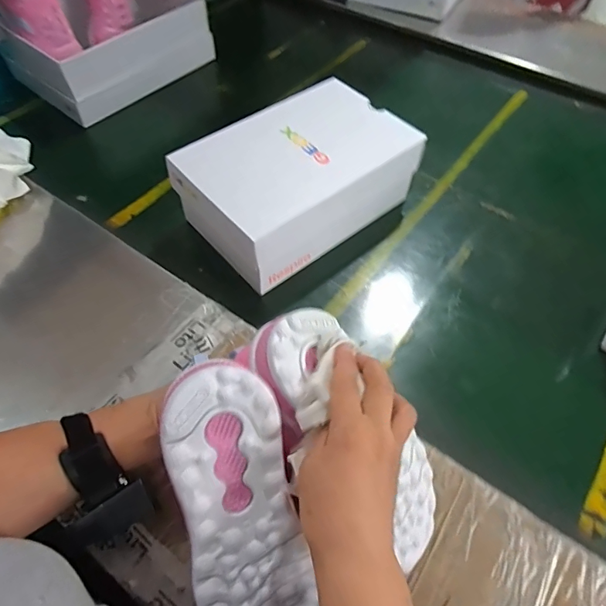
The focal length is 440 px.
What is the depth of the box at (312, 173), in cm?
61.8
